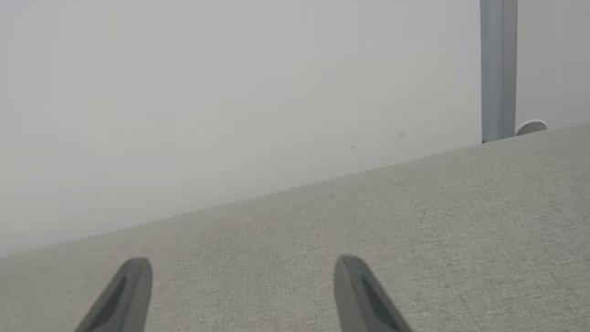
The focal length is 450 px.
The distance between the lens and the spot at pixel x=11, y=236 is 630 mm.
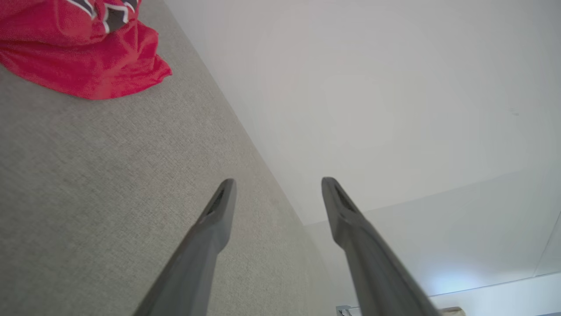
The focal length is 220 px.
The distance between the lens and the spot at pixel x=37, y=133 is 127 mm.
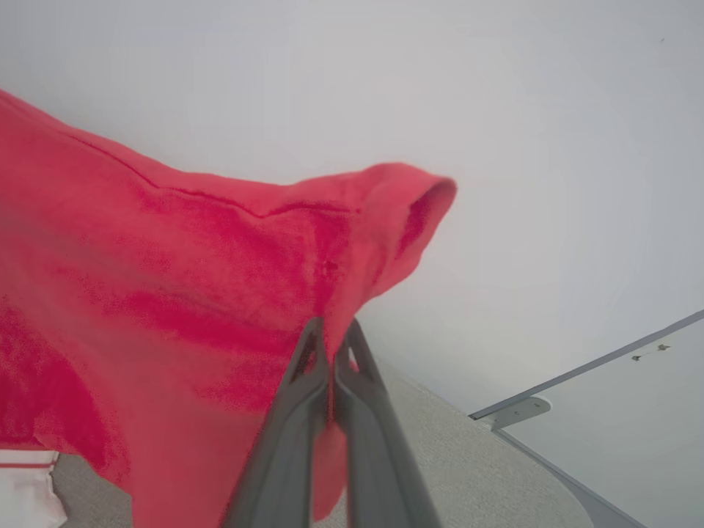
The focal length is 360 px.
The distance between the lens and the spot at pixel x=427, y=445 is 413 mm.
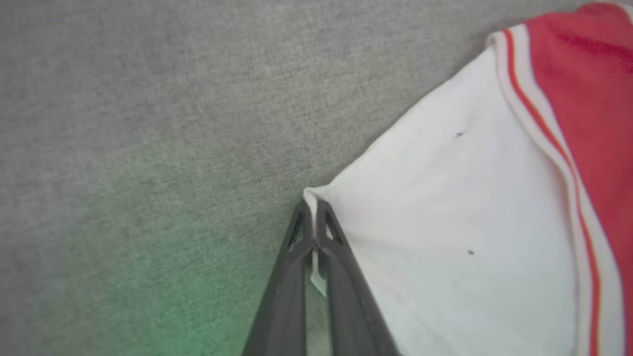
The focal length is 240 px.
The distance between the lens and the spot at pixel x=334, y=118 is 108 mm.
